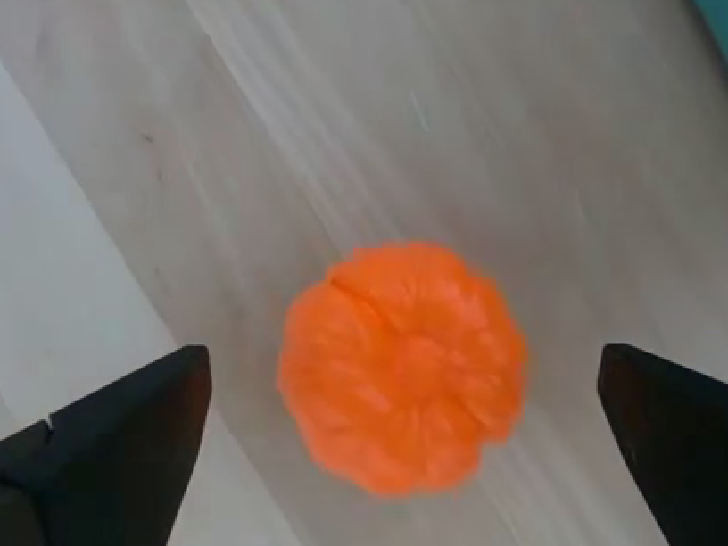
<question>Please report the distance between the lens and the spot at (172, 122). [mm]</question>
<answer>Approximately 146 mm.</answer>
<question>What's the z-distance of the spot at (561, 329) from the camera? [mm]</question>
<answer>Approximately 147 mm.</answer>
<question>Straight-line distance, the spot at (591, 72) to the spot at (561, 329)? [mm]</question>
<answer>Approximately 65 mm.</answer>
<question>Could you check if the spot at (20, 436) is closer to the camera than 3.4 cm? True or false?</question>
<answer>False.</answer>
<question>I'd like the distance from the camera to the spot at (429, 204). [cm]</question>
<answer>Approximately 14.6 cm.</answer>
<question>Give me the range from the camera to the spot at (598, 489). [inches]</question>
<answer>Approximately 5.8 in.</answer>
